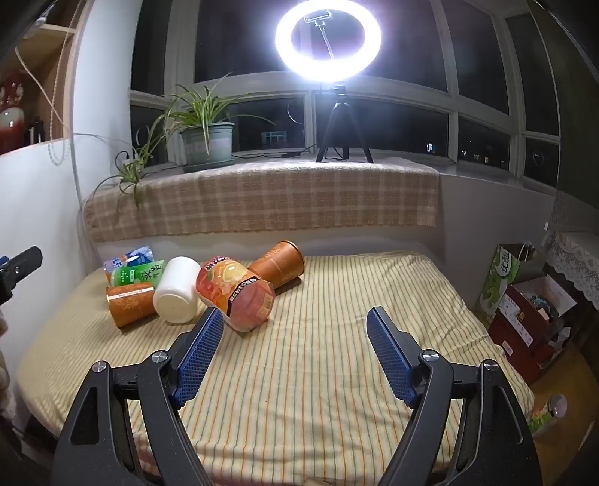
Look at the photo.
> Tell me whether the striped cloth at (318, 336) is closer to the camera than the tripod at (340, 108).
A. No B. Yes
B
> How far is the red-orange cup at (235, 295) away from the white cup at (175, 295)?
A. 8.1 inches B. 3.8 inches
B
> If I'm looking through this camera, how far away is pixel (191, 191)?
A. 46.2 inches B. 17.5 inches C. 28.4 inches
B
> Looking at this photo, what's the depth of the red-orange cup at (235, 295)?
A. 10.6 inches B. 5.6 inches C. 3.0 inches
A
> Pixel (190, 142) — depth?
A. 30.1 inches B. 19.2 inches
B
> I need to know which is nearer the camera, pixel (375, 339) or the white cup at (175, 295).
A. pixel (375, 339) B. the white cup at (175, 295)
A
> In terms of distance from the camera, does the checked-cloth sill at (261, 197) exceed pixel (264, 141)?
A. Yes B. No
B
> distance pixel (375, 339) and the tripod at (340, 108)
A. 20.1 inches B. 80.2 inches C. 10.0 inches D. 40.1 inches
A
